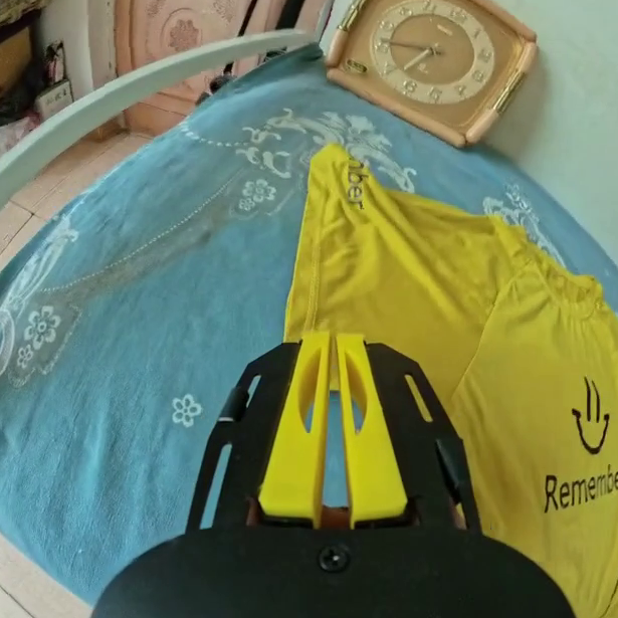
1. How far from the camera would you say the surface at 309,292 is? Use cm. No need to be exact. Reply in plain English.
The estimated depth of the surface at 309,292 from the camera is 27cm.
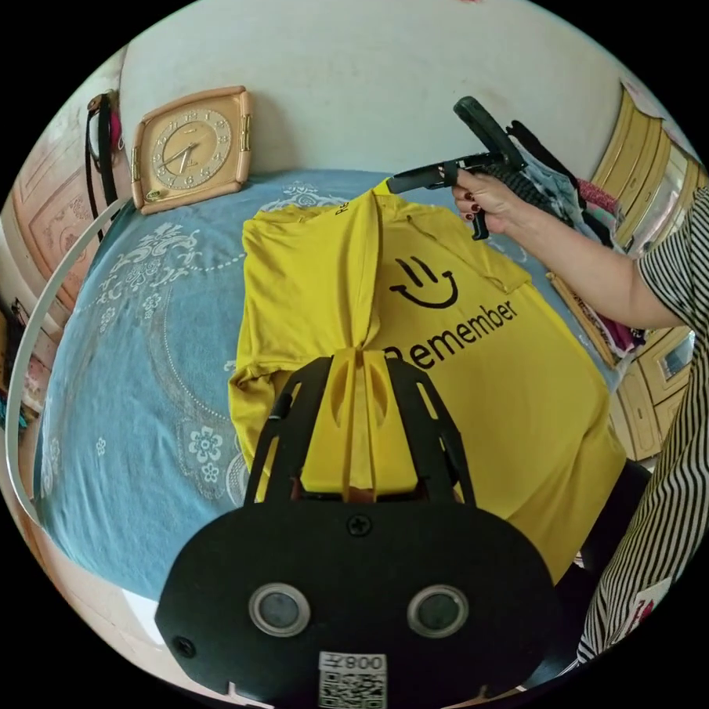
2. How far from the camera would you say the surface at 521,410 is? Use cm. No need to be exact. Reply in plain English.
The estimated depth of the surface at 521,410 from the camera is 27cm.
